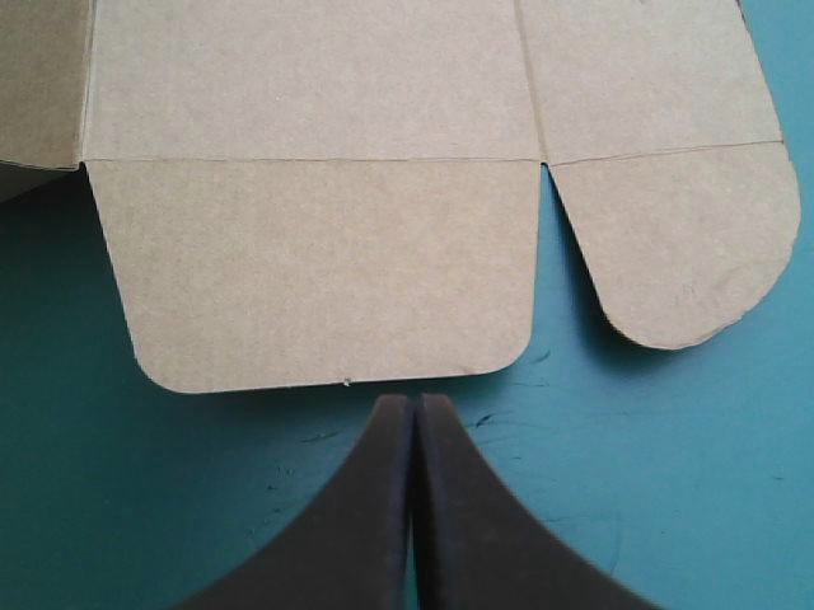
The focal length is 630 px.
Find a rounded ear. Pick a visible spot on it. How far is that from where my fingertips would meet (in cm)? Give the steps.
Where the fingertips would meet: pixel (412, 440), depth ≈ 12.2 cm
Rounded ear: pixel (687, 242), depth ≈ 25.1 cm
Forward = object depth − fingertip depth = 25.1 − 12.2 = 12.9 cm
Right of the fingertips ≈ 11.0 cm
Down from the fingertips ≈ -4.5 cm
Total distance = √(forward² + right² + down²) = √(12.9² + 11.0² + (-4.5)²) = 17.5 cm
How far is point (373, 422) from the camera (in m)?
0.104
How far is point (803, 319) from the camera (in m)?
0.240
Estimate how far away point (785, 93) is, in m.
0.275
